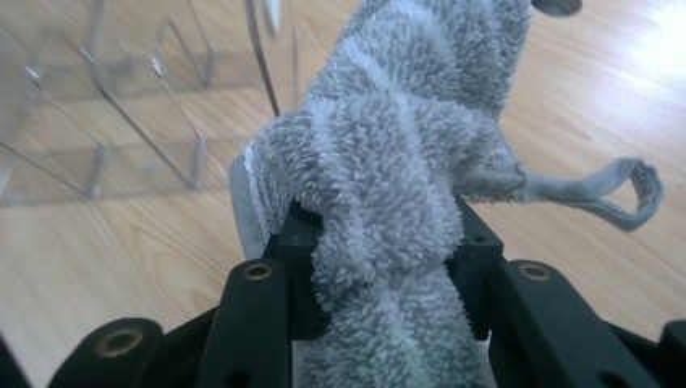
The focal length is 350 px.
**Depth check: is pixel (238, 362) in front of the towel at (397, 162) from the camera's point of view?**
Yes.

